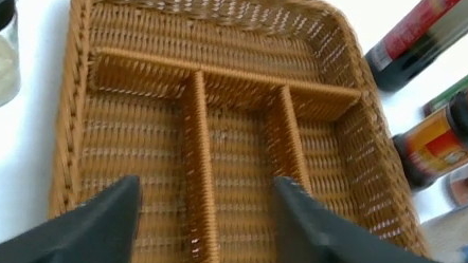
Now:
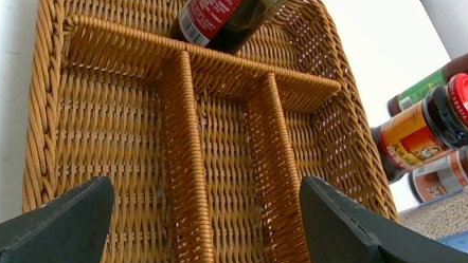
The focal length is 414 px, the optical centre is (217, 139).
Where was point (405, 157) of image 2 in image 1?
[432, 162]
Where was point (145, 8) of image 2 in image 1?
[169, 33]
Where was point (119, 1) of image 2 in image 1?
[145, 28]
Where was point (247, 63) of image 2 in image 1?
[260, 79]
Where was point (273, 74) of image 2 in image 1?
[287, 87]
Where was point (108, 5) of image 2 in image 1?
[135, 33]
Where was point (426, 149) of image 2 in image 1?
[452, 153]
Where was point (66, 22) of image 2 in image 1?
[90, 53]
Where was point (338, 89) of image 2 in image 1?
[357, 97]
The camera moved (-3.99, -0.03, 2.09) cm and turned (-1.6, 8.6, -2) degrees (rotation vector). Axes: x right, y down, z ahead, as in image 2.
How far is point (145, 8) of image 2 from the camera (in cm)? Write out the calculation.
In image 1: (169, 33)
Lens distortion: small
Without the rotation = (169, 33) rotated by (1.6, -8.6, 2) degrees = (108, 15)
Shift in x = 108 − 145 = -37 px
Pixels from centre = 108 − 217 = -109 px
Depth = (focal length × move right − pixels from centre × move ahead) / shift = (414 × (-3.99) − (-109) × 2.09) / (-37) = (-1651.86 − (-227.81)) / (-37) = -1424.05 / (-37) = 38.5 cm
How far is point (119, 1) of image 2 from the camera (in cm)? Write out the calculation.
In image 1: (145, 28)
Lens distortion: small
Without the rotation = (145, 28) rotated by (1.6, -8.6, 2) degrees = (82, 7)
Shift in x = 82 − 119 = -37 px
Pixels from centre = 82 − 217 = -135 px
Depth = (focal length × move right − pixels from centre × move ahead) / shift = (414 × (-3.99) − (-135) × 2.09) / (-37) = (-1651.86 − (-282.15)) / (-37) = -1369.71 / (-37) = 37.0 cm
